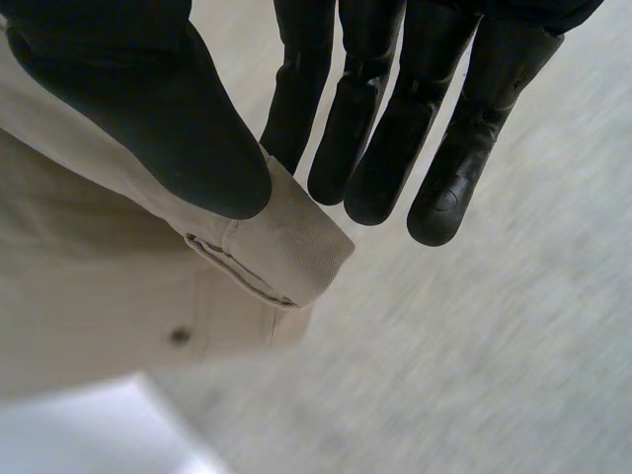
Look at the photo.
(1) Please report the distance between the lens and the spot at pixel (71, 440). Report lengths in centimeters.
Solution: 47.9 centimeters
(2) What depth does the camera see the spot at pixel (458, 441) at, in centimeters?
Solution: 58.2 centimeters
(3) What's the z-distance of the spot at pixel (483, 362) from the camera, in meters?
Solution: 0.591 meters
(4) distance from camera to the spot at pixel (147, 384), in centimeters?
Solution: 64.2 centimeters
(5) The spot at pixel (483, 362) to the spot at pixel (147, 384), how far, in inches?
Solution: 21.3 inches
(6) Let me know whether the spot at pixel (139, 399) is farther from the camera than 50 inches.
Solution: No
